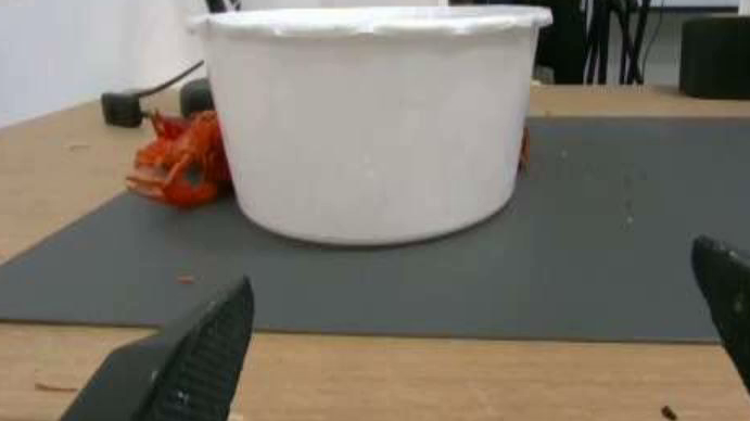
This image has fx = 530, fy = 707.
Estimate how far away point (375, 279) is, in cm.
26.0
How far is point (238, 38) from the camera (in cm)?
26.0
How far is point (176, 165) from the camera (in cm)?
34.1
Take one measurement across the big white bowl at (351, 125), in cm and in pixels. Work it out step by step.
True size: about 17.6 cm
Edge pixels: (222, 129), (524, 122)
Size in the image = sqrt((524 - 222)^2 + (129 - 122)^2) = 302 px
